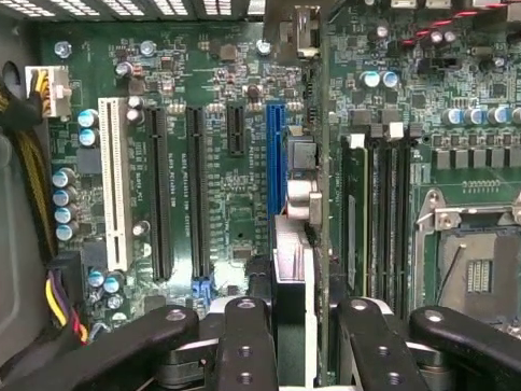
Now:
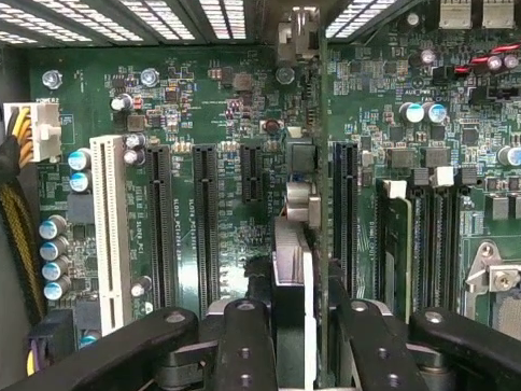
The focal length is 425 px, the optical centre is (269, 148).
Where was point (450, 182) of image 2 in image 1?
[400, 135]
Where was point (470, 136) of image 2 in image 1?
[419, 100]
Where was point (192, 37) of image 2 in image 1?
[185, 12]
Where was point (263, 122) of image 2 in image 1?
[245, 87]
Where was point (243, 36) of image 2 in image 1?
[229, 12]
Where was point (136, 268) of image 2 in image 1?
[136, 214]
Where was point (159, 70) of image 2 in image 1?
[156, 42]
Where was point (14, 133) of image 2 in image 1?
[37, 89]
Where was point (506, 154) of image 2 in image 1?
[447, 114]
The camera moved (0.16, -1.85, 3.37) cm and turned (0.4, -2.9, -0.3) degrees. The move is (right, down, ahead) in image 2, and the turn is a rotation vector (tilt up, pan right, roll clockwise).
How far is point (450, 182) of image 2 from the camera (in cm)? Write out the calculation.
Match in image 1: (400, 135)
Lens distortion: small
With the camera's turn undone = (400, 135) rotated by (-0.4, 2.9, 0.3) degrees = (424, 139)
Disparity in y = 139 − 182 = -43 px
Pixels from centre = 139 − 148 = -9 px
Depth = (focal length × move down − pixels from centre × move ahead) ÷ disparity = (425 × (-1.85) − (-9) × 3.37) ÷ (-43) = (-786.25 − (-30.33)) ÷ (-43) = -755.92 ÷ (-43) = 17.6 cm
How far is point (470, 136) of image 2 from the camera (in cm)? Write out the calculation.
Match in image 1: (419, 100)
Lens distortion: small
With the camera's turn undone = (419, 100) rotated by (-0.4, 2.9, 0.3) degrees = (444, 103)
Disparity in y = 103 − 136 = -33 px
Pixels from centre = 103 − 148 = -45 px
Depth = (focal length × move down − pixels from centre × move ahead) ÷ disparity = (425 × (-1.85) − (-45) × 3.37) ÷ (-33) = (-786.25 − (-151.65)) ÷ (-33) = -634.6 ÷ (-33) = 19.2 cm
